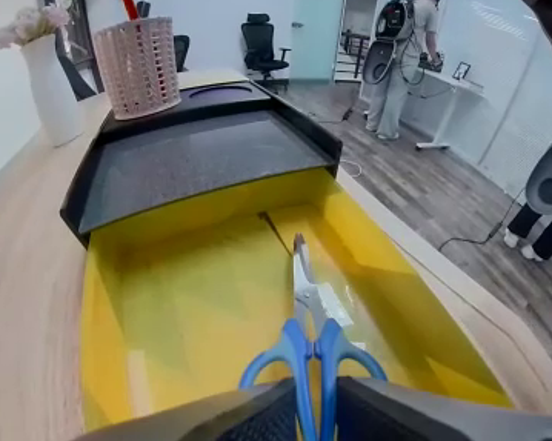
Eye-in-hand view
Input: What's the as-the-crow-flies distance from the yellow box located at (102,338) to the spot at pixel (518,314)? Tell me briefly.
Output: 66.1 in
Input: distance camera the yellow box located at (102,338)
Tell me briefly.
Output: 4.5 in or so.
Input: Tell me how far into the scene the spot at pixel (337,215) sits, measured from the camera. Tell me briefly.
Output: About 7.7 in.
